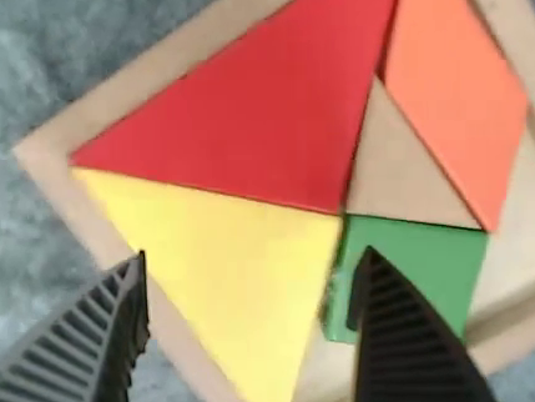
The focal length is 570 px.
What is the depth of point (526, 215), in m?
0.134
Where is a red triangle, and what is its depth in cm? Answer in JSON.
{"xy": [269, 114], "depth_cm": 12.6}
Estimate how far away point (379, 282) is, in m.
0.107
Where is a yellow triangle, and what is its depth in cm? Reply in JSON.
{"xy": [221, 270], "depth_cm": 14.0}
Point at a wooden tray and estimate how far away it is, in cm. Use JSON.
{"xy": [39, 152], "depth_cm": 12.8}
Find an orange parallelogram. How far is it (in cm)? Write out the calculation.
Pixel: (452, 88)
Opposite edges: (403, 113), (498, 51)
Apparent size = √((498 - 403)² + (113 - 51)²) = 113 px
Physical size ≈ 2.4 cm
Depth = focal length × physical size / apparent size = 570 × 2.4 / 113 = 12.1 cm
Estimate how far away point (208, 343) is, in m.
0.146
